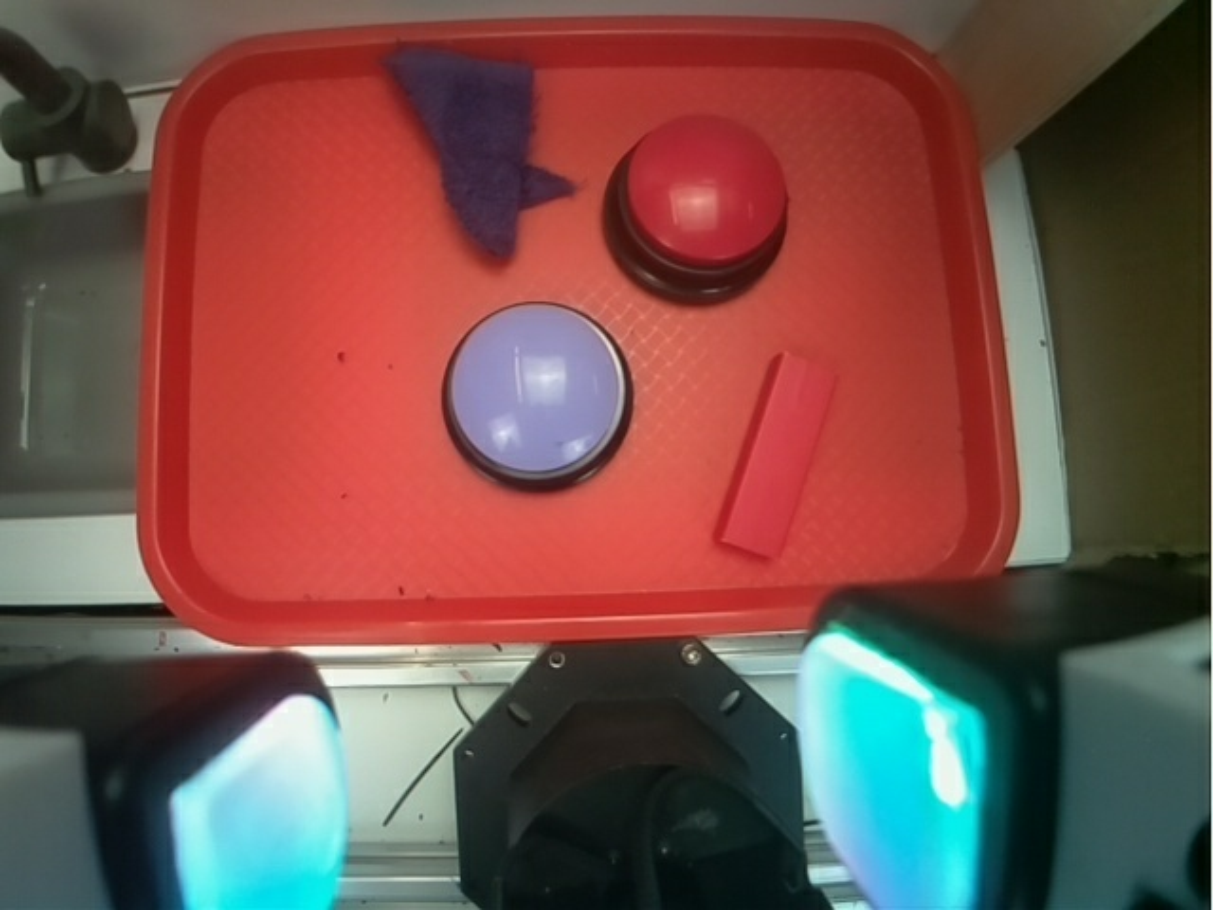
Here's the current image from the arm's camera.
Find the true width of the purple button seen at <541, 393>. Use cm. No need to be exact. 8 centimetres
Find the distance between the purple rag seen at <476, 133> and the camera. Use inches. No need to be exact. 11 inches
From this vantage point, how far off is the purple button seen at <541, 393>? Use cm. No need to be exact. 27 centimetres
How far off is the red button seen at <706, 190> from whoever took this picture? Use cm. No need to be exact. 27 centimetres
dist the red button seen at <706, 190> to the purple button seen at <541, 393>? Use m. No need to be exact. 0.11 metres
